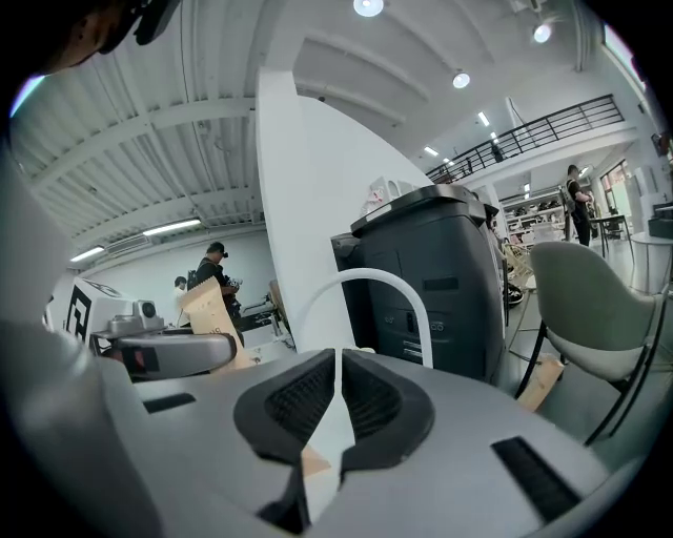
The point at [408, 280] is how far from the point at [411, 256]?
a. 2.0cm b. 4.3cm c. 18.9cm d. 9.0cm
d

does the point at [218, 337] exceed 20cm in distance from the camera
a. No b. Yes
a

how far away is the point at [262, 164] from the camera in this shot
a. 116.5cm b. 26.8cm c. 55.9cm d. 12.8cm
c

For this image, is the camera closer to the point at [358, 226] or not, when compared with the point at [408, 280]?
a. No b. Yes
a

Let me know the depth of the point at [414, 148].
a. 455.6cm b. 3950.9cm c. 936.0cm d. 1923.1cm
a

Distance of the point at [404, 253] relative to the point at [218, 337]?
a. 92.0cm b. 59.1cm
b

